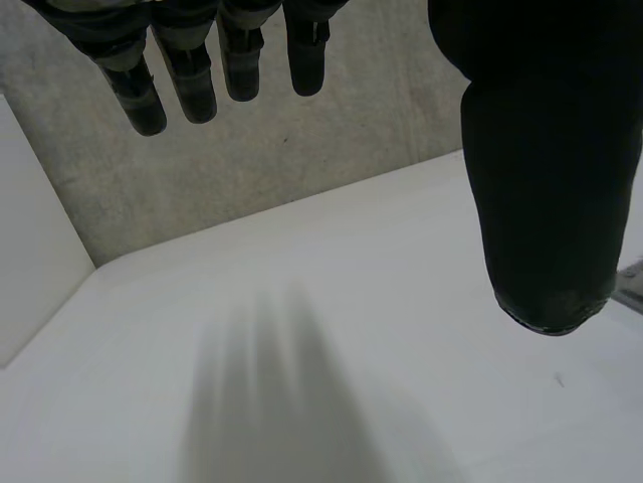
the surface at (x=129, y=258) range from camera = 63.1cm.
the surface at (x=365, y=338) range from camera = 27.7cm.
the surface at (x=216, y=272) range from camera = 47.2cm.
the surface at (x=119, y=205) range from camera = 63.2cm.
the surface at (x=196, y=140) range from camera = 62.0cm.
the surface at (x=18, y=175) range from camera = 51.7cm.
